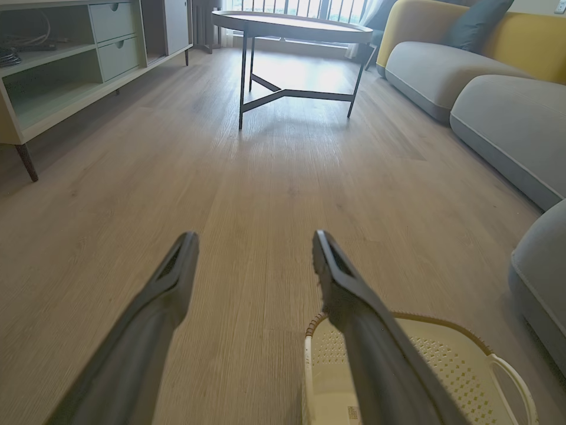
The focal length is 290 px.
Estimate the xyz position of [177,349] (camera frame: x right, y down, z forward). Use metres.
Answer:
(-0.205, 0.263, 0.548)

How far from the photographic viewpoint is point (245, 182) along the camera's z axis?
1.040m

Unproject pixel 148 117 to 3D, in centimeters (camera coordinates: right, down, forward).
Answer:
(-68.5, -48.4, 140.2)

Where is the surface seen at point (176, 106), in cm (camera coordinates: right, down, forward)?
(-59.8, -59.3, 155.8)

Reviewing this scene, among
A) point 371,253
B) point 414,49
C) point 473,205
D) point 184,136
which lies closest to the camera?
point 371,253

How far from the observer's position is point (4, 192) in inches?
33.27

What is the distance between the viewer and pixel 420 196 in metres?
1.091

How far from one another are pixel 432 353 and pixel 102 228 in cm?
83.2

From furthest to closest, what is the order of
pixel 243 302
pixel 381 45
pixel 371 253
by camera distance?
pixel 381 45 > pixel 371 253 > pixel 243 302

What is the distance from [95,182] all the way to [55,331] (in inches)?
21.87

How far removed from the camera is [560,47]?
1.535 meters

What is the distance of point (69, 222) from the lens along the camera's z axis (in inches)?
30.67

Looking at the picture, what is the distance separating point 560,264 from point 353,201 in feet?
1.813

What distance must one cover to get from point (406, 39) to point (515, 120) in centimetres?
165.8

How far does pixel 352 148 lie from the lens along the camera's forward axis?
1.366 metres

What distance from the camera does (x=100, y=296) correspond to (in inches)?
24.23

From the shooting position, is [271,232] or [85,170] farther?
[85,170]

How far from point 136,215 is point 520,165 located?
141.5cm

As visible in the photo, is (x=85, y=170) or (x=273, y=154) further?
(x=273, y=154)

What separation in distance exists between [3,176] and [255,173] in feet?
2.875

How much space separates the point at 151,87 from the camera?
70.16 inches

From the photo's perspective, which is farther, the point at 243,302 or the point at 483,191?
the point at 483,191

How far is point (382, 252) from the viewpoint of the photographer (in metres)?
0.836
